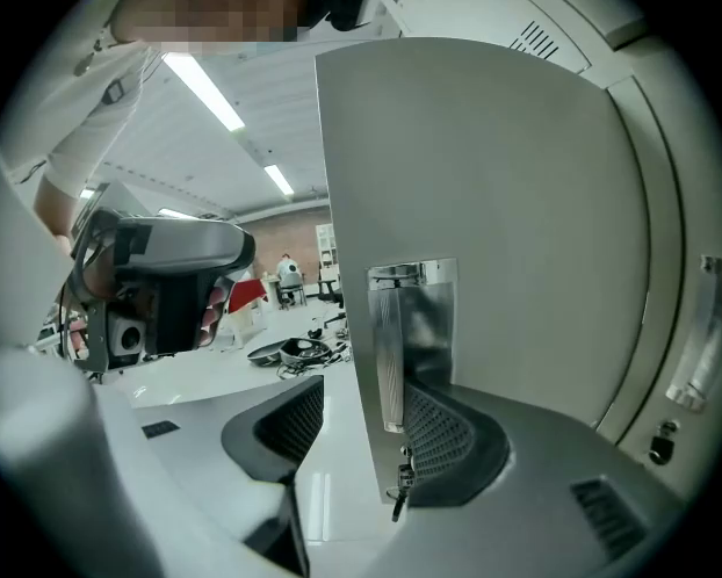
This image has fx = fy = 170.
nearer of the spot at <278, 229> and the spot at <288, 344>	the spot at <288, 344>
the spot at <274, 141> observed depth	2.1 m
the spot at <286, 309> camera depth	3.8 m
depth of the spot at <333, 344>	1.7 m
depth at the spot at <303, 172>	3.2 m
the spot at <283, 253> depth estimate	4.6 m
